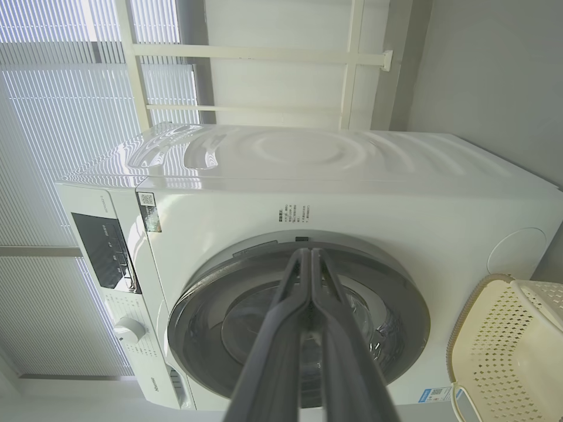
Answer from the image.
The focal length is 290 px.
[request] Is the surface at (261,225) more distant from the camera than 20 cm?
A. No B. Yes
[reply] B
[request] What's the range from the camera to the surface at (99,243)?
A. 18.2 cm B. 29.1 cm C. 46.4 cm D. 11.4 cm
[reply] C
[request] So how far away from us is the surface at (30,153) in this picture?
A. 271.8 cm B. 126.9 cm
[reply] B
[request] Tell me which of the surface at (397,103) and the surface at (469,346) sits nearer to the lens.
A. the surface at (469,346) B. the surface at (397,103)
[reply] A
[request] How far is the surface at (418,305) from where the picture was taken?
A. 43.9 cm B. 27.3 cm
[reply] A
